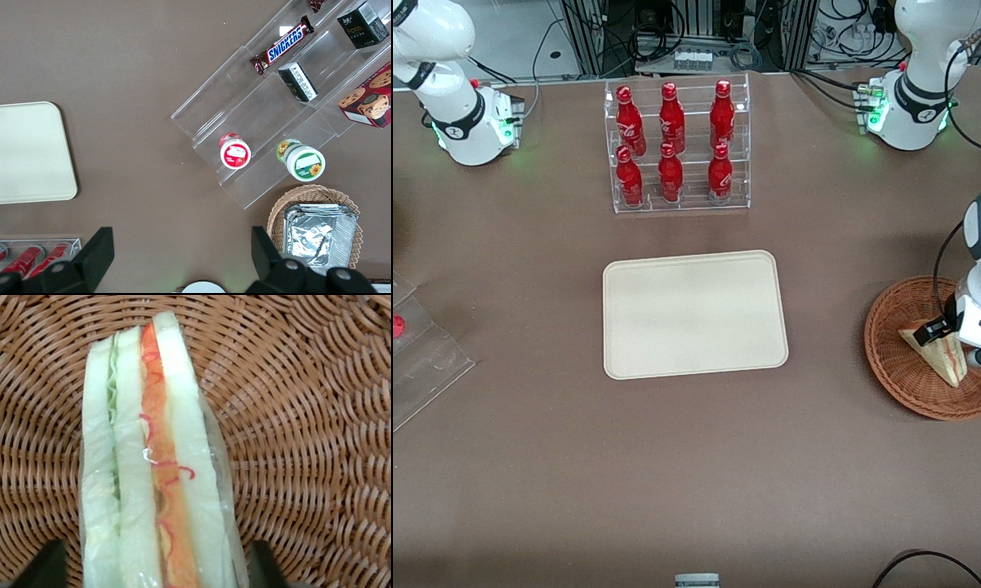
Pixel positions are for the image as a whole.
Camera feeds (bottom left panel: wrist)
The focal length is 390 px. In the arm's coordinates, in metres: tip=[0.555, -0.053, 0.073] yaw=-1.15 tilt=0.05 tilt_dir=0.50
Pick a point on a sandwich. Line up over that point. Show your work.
Sandwich: pixel (157, 514)
Where the gripper would land: (160, 554)
Gap right in the picture: about 0.001 m
Gap up in the picture: about 0.028 m
Picture right, in the arm's axes = (cos(yaw), sin(yaw)) = (cos(-1.15), sin(-1.15)) = (0.408, -0.913)
Picture up, in the arm's axes = (-sin(yaw), cos(yaw)) = (0.913, 0.408)
Move = gap right * picture right + gap up * picture up = 0.001 * (0.408, -0.913) + 0.028 * (0.913, 0.408) = (0.026, 0.011) m
Target = tip + move = (0.555, -0.053) + (0.026, 0.011) = (0.581, -0.042) m
Distance to move = sqrt(0.026^2 + 0.011^2) = 0.028 m
Already lined up (within 0.02 m)? 0.028 >= 0.02, so no
